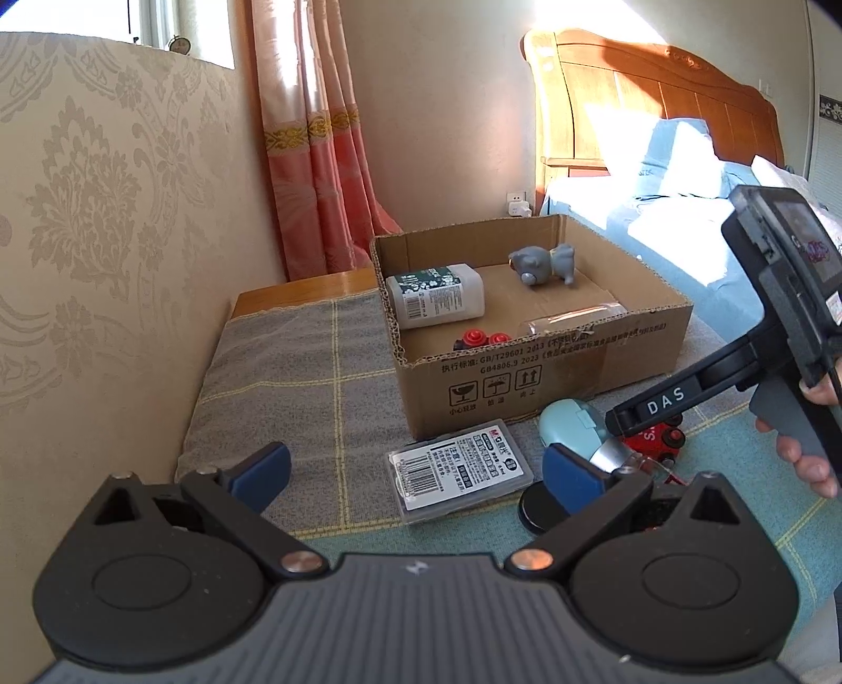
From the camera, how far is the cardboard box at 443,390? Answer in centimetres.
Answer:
26.0 cm
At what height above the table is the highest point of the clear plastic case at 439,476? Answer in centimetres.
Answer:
2.1 cm
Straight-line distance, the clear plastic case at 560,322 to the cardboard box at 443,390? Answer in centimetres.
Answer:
10.9 cm
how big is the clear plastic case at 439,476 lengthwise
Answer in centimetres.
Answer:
8.7 cm
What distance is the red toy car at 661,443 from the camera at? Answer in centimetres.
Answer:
23.0 cm
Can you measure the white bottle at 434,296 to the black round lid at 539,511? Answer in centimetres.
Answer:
20.5 cm
